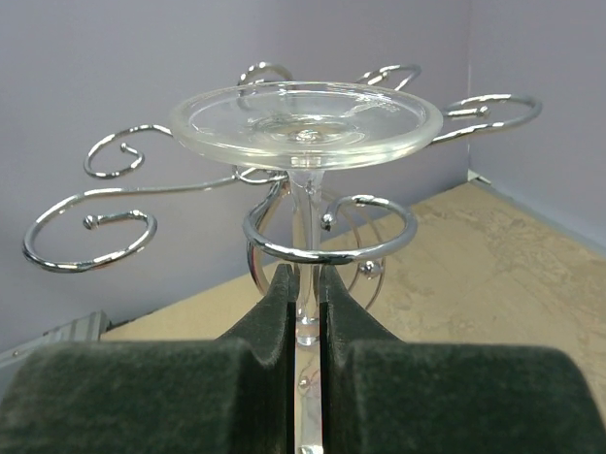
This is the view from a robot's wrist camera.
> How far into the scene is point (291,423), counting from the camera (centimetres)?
about 6.5 centimetres
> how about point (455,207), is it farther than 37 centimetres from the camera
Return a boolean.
true
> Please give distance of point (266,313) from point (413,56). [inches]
about 24.9 inches
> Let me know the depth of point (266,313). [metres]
about 0.094 metres
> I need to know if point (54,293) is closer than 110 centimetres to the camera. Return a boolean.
true
